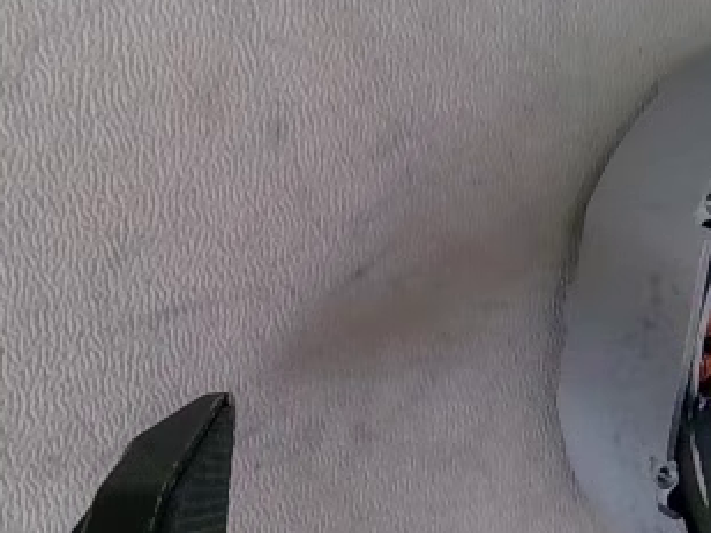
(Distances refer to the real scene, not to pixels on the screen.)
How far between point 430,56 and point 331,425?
0.050 meters

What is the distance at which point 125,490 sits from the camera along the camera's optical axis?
0.083 meters

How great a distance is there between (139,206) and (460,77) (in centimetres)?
4.5

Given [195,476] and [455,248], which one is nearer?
[195,476]

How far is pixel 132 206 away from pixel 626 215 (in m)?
0.065

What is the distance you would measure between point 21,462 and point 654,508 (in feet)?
0.260

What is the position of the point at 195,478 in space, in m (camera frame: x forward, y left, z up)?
(0.090, 0.016, -0.021)

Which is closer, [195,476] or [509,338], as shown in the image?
[195,476]

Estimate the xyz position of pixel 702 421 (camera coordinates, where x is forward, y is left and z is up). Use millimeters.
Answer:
(99, -38, -17)

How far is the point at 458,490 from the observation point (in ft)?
0.434

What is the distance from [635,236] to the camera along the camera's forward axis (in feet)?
0.399

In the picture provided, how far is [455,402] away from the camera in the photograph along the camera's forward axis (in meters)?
0.130

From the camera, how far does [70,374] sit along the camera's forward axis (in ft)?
0.352

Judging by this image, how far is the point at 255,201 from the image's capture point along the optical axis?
0.112 meters

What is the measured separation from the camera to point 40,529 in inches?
4.30

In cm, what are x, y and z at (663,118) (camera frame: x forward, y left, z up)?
(12.8, -4.3, 2.1)

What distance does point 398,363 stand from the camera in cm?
12.5

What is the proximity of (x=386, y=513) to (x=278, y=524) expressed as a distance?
0.016m

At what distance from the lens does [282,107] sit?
0.369ft

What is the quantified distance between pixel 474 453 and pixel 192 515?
0.181ft
